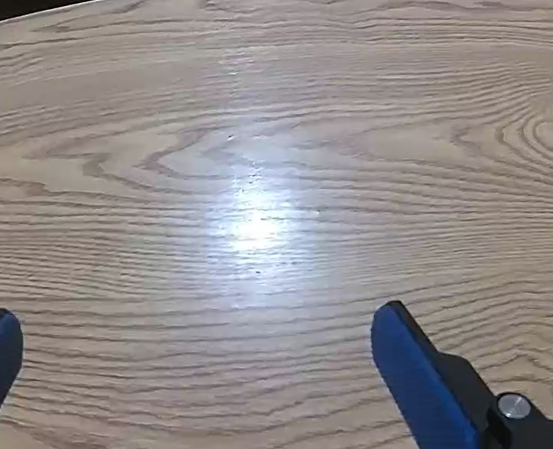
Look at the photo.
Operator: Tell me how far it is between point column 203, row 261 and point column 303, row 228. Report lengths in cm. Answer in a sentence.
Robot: Taking depth into account, point column 203, row 261 and point column 303, row 228 are 5.2 cm apart.
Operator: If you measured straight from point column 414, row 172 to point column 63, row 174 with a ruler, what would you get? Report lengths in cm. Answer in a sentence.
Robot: The direct distance between point column 414, row 172 and point column 63, row 174 works out to 20.4 cm.
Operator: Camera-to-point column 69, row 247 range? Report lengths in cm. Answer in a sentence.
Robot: From the lens, point column 69, row 247 is about 23.2 cm away.
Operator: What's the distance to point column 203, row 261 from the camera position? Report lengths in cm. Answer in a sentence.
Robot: The estimated depth of point column 203, row 261 from the camera is 22.6 cm.
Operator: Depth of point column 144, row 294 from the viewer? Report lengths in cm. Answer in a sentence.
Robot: The camera is separated from point column 144, row 294 by 21.7 cm.
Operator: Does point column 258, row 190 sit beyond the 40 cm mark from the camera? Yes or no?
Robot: No
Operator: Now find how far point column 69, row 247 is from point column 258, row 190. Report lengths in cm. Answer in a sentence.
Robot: The Euclidean distance from point column 258, row 190 to point column 69, row 247 measures 10.5 cm.
